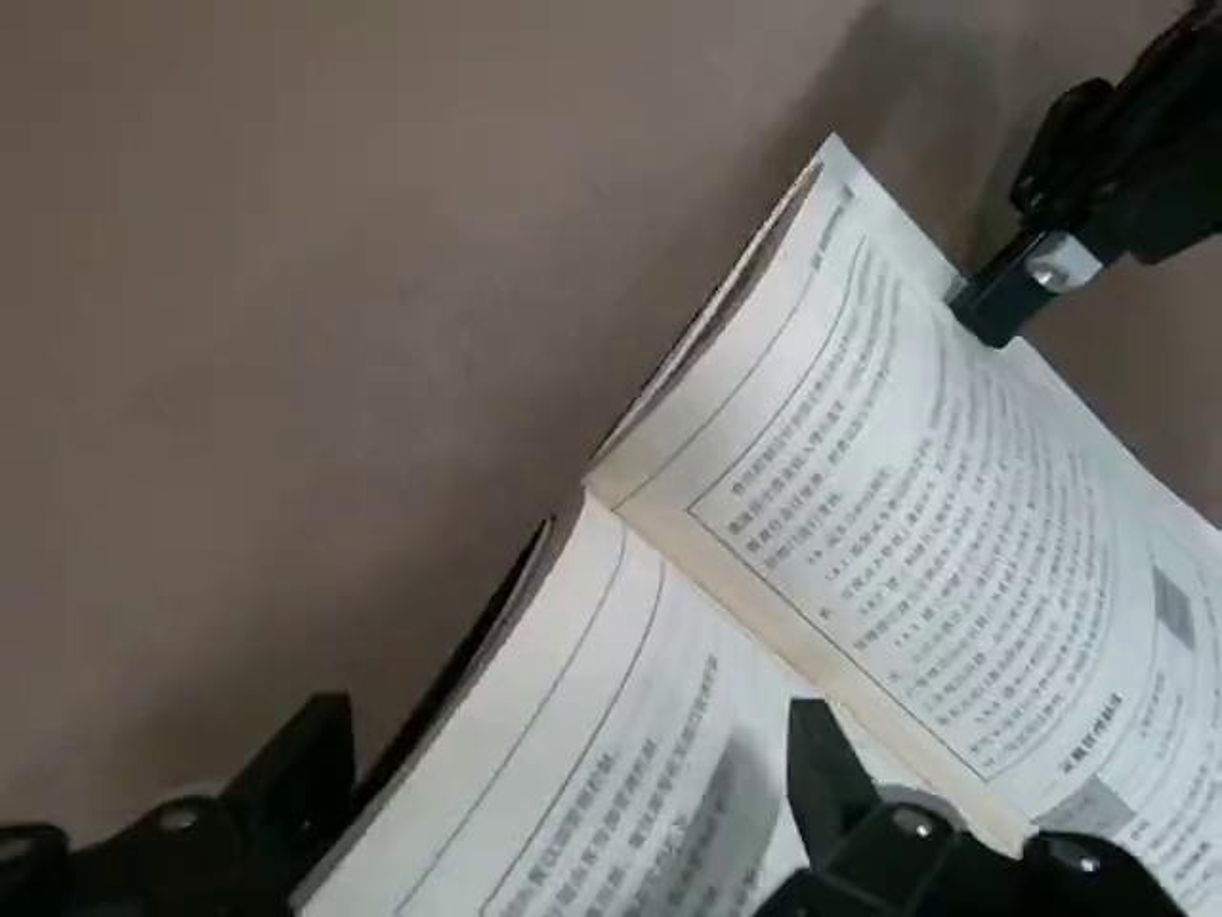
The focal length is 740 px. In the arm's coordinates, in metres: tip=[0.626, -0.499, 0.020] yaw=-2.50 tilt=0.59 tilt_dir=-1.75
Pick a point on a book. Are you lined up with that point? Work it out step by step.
Book: pixel (860, 507)
Where the gripper would land: (575, 709)
Gap right in the image ≈ 0.071 m
Gap up in the image ≈ 0.048 m
Image right, in the arm's axes = (cos(yaw), sin(yaw)) = (cos(-2.50), sin(-2.50)) = (-0.801, -0.598)
Image up, in the arm's axes = (-sin(yaw), cos(yaw)) = (0.598, -0.801)
Move = gap right * image right + gap up * image up = 0.071 * (-0.801, -0.598) + 0.048 * (0.598, -0.801) = (-0.028, -0.081) m
New position = tip + move = (0.626, -0.499) + (-0.028, -0.081) = (0.598, -0.580) m
Length of the move = sqrt((-0.028)^2 + (-0.081)^2) = 0.086 m
Lined up (within 0.02 m)? 0.086 >= 0.02, so no
